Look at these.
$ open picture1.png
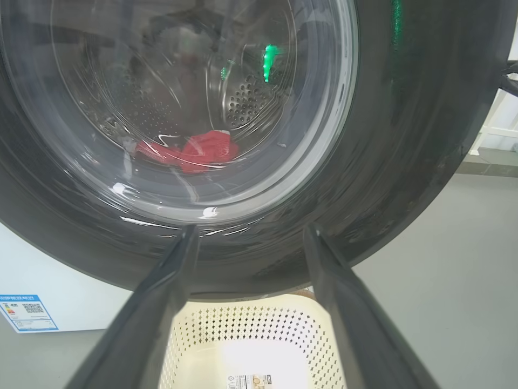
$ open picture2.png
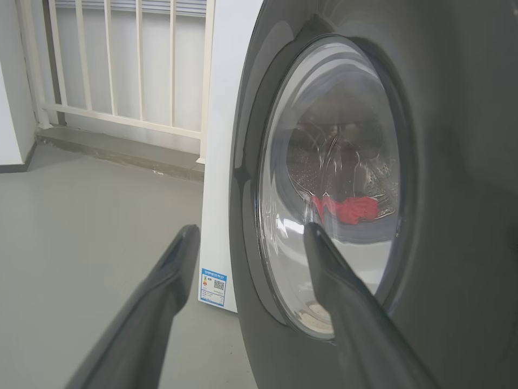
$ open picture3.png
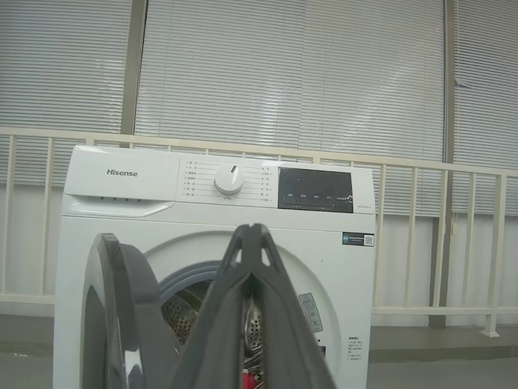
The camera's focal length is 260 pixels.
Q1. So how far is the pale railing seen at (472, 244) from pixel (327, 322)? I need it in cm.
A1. Close to 160.5cm.

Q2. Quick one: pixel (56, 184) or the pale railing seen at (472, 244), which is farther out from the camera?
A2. The pale railing seen at (472, 244), it's more distant.

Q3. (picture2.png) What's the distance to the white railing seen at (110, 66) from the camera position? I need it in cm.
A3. I'd say 138.0cm.

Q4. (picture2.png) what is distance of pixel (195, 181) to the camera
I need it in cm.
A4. 148.8cm, roughly.

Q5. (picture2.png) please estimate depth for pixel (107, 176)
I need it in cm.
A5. 142.6cm from the camera.

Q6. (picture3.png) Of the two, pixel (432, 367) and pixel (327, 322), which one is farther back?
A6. Pixel (432, 367) is the more distant one.

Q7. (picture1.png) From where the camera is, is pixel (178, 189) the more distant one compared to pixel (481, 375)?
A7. no

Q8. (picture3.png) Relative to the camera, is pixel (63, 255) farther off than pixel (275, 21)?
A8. no

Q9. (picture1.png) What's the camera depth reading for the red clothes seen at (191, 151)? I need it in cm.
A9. Close to 39.1cm.

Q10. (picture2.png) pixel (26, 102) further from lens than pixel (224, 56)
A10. yes

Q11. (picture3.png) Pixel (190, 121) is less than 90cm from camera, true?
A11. no

